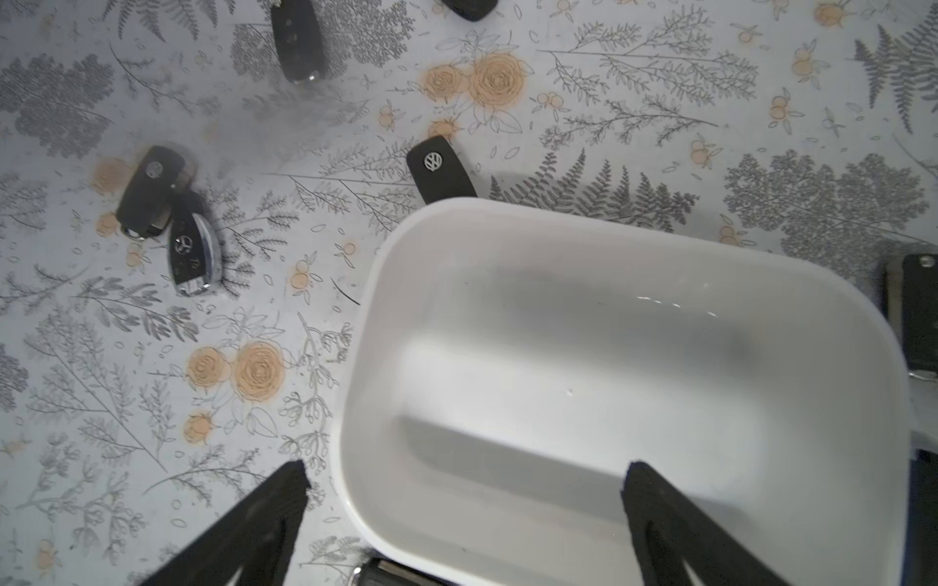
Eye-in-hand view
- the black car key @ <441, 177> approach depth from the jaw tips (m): 0.171
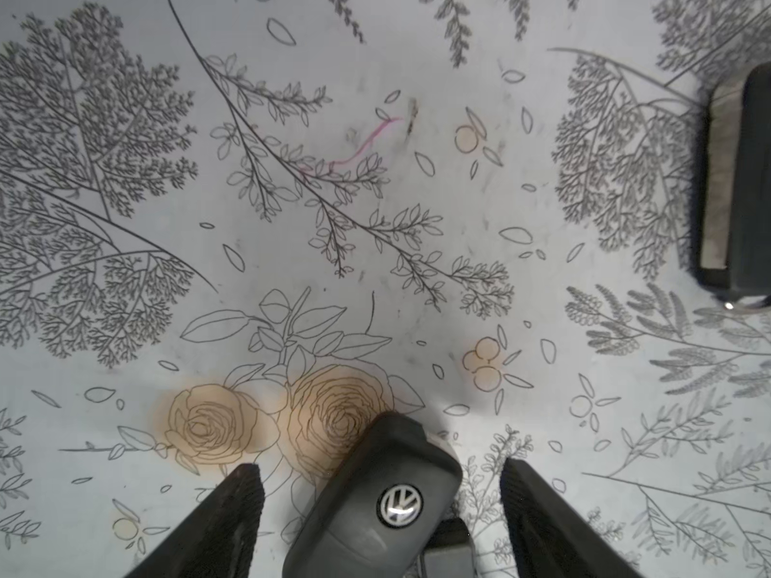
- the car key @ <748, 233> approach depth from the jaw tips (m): 0.030
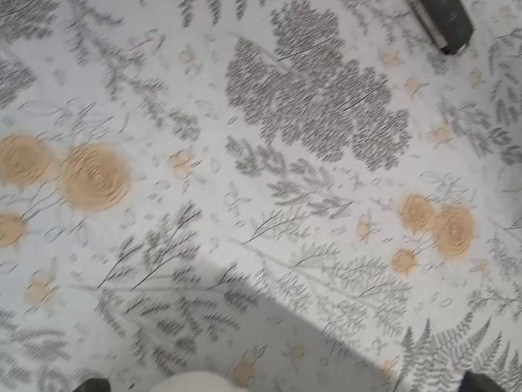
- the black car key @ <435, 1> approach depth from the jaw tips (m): 0.256
